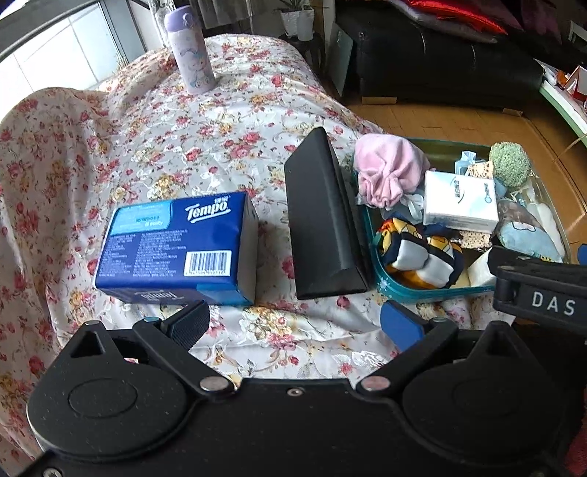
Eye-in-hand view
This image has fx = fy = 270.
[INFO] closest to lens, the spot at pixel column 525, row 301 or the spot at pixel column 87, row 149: spot at pixel column 525, row 301
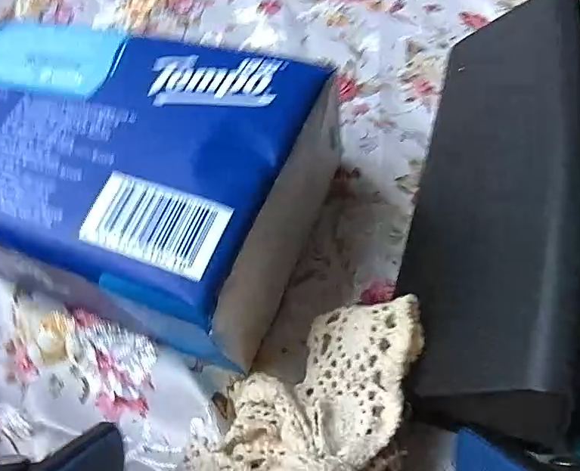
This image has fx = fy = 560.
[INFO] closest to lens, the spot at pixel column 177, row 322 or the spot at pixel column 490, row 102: spot at pixel column 177, row 322
